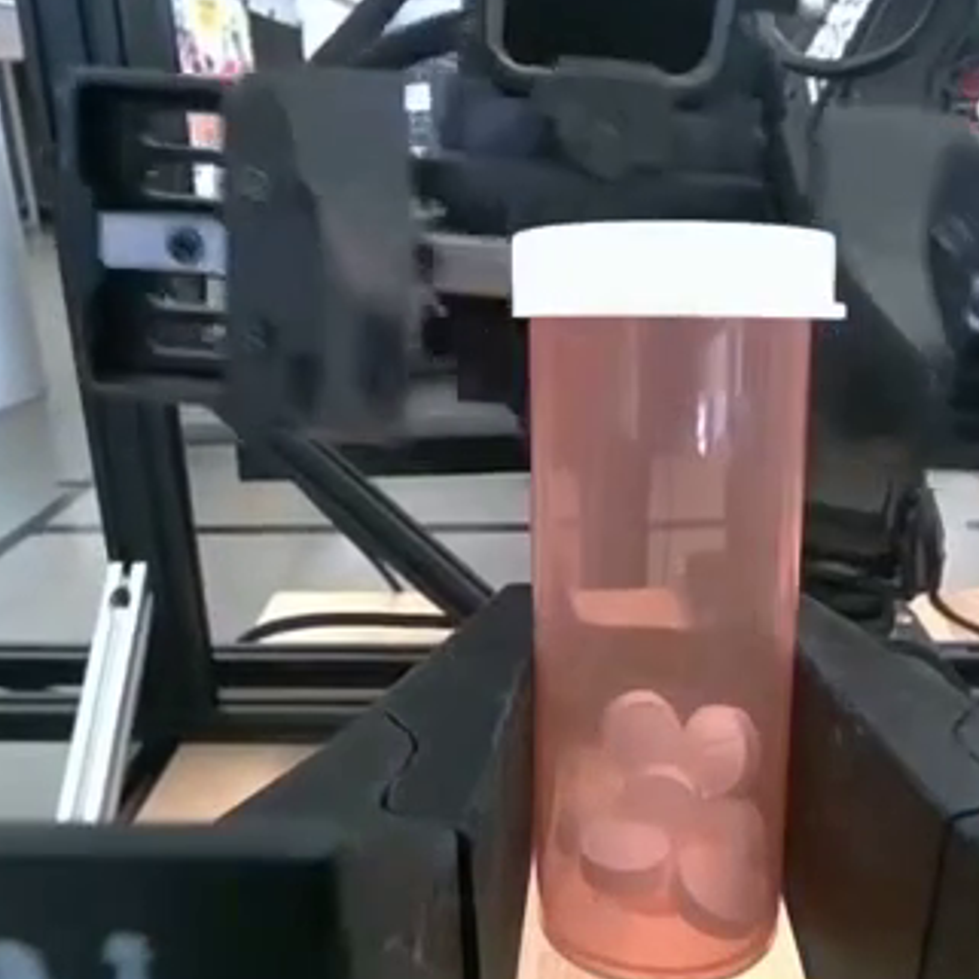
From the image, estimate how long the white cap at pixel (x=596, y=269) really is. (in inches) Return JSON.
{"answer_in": 1.1}
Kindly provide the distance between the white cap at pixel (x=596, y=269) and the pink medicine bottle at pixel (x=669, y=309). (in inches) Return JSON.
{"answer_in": 0.3}
